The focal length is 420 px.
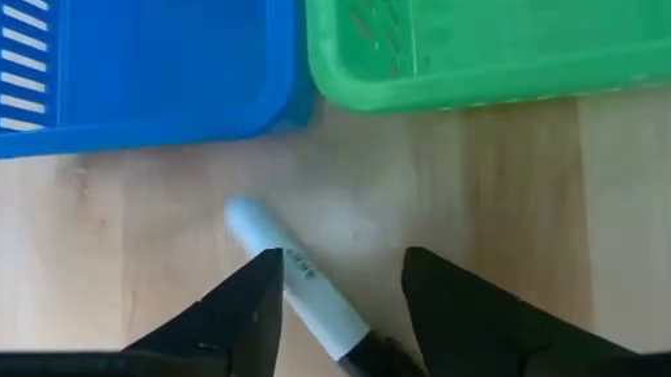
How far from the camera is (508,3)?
111mm

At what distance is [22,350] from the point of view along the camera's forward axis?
0.134 metres

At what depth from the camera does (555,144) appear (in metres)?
0.104

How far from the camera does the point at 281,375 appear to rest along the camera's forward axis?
4.53 inches

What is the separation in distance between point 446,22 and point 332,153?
4.5 cm

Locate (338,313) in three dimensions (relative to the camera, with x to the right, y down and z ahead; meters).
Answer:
(0.001, 0.032, 0.109)

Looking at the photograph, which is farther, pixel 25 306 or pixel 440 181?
pixel 25 306

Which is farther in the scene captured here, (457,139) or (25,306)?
(25,306)

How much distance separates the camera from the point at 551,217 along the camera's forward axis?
10.3 cm

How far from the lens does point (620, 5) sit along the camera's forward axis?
10.4 centimetres

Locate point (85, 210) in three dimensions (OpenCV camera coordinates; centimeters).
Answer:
(-8.2, 0.7, 13.3)

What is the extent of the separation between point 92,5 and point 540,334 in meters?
0.159

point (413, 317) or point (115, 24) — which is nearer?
point (413, 317)

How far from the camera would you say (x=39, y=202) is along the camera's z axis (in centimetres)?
13.7

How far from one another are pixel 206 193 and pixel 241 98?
0.097 feet

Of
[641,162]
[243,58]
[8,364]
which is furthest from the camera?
[243,58]

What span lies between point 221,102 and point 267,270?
0.195 ft

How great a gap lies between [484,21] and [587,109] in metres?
0.033

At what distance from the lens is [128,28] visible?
0.433 ft

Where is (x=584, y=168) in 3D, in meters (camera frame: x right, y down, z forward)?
(0.058, -0.005, 0.103)

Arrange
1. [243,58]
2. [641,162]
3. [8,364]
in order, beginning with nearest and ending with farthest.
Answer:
1. [8,364]
2. [641,162]
3. [243,58]

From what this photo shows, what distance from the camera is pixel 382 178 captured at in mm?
112

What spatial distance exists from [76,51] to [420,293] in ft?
0.443
